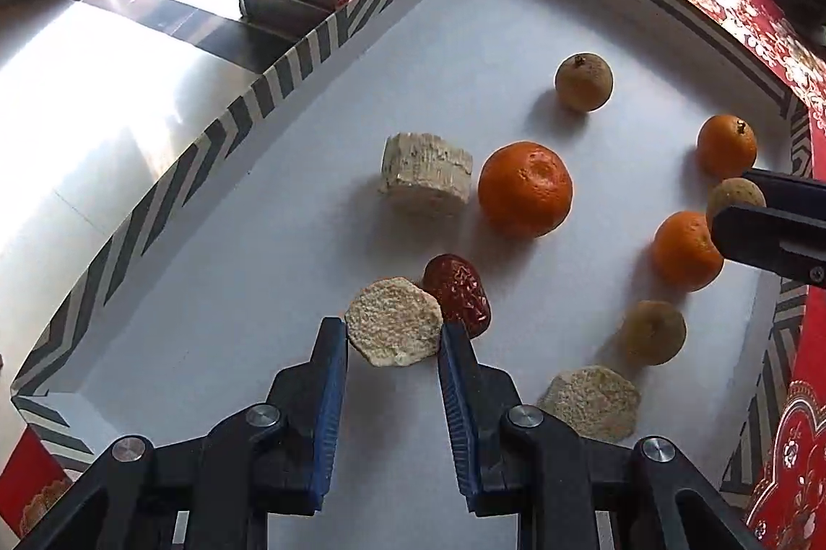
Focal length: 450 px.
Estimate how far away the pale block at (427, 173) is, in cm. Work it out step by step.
Physical span ~ 3.0 cm
Endpoints: (380, 167), (471, 180)
Apparent span = sqrt((471 - 380)**2 + (180 - 167)**2) = 92 px
Distance from the camera = focal length * physical span / apparent span = 450 * 3.0 / 92 = 14.7 cm
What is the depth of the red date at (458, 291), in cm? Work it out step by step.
Physical span ~ 2.9 cm
Endpoints: (434, 257), (486, 330)
Apparent span = sqrt((486 - 434)**2 + (330 - 257)**2) = 90 px
Distance from the camera = focal length * physical span / apparent span = 450 * 2.9 / 90 = 14.5 cm
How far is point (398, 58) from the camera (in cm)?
18.9
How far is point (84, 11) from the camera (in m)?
1.240
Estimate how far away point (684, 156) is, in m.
0.184
